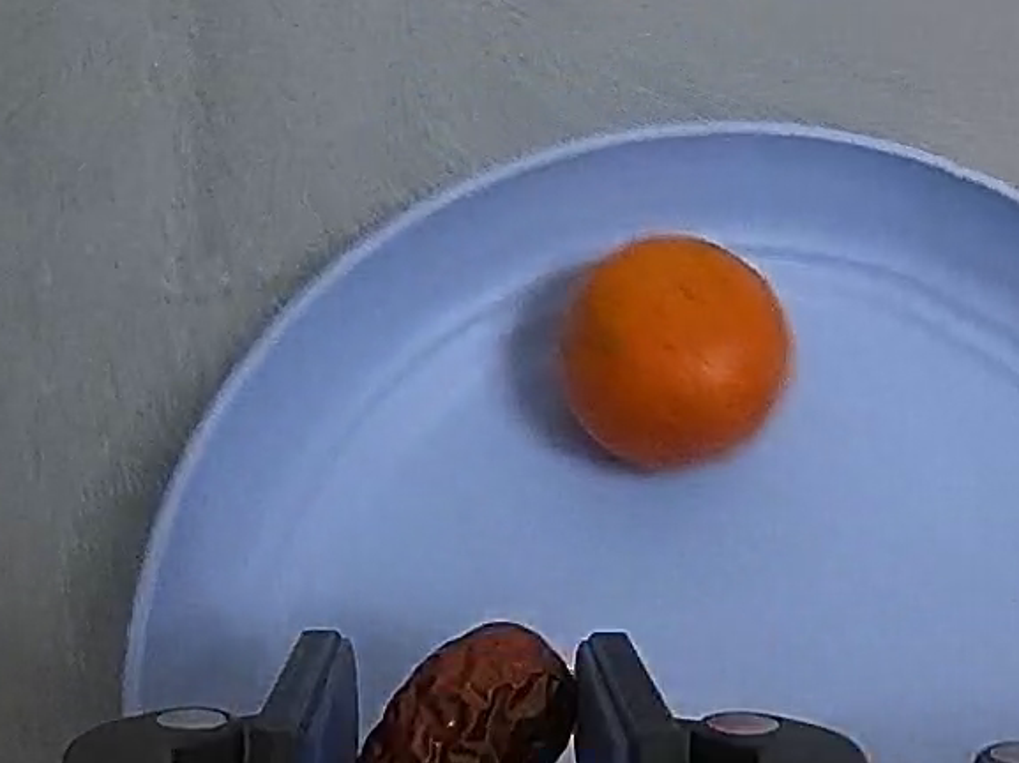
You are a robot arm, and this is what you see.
Query: In a selfie-style mirrored version of this photo, is the round pale-blue plastic plate at (x=1016, y=509) on the right side?
Result: No
Query: Taking image rows numbered from the top, is the row of the wrinkled red date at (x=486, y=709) minus the row of the small orange at (x=671, y=341) positive or negative?
Result: Positive
Query: When the wrinkled red date is spotted after the small orange at (x=671, y=341) during a straight side-to-side glance across the photo, toward which side, right or left, is the glance moving?
Result: Left
Query: Switching sharp focus from the small orange at (x=671, y=341) to the wrinkled red date, should the focus distance move farther or nearer?
Result: Nearer
Query: If the arm must approach the wrinkled red date from the side without crossing over the small orange at (x=671, y=341) in the image, should it come from the left or right?
Result: Left
Query: Suppose the image is mirrored top-to-bottom; is the wrinkled red date then positioned higher in it than the small orange at (x=671, y=341)?
Result: Yes
